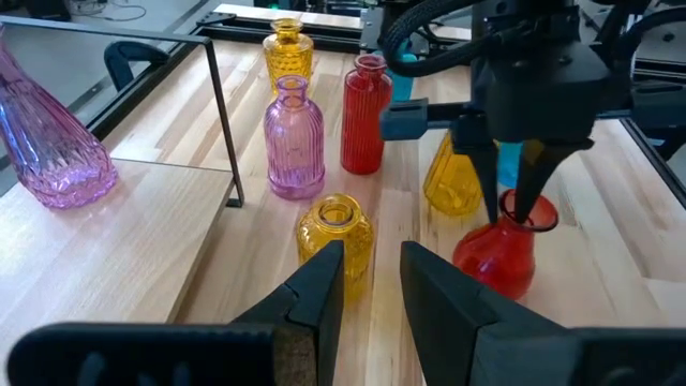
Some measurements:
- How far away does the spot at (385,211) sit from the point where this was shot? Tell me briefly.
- The scene depth at the spot at (385,211) is 38.5cm.
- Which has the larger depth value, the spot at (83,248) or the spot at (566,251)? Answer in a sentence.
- When the spot at (83,248) and the spot at (566,251) are compared by camera distance, the farther is the spot at (566,251).
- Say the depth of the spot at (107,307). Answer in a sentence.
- The distance from the camera to the spot at (107,307) is 24.9cm.
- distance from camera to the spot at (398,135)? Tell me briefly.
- The camera is separated from the spot at (398,135) by 23.8cm.
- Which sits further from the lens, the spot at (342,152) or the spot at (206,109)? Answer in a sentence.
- Between the spot at (342,152) and the spot at (206,109), the one that lies farther from the camera is the spot at (206,109).
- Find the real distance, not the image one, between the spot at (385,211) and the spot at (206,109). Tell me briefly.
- The spot at (385,211) and the spot at (206,109) are 30.9cm apart.
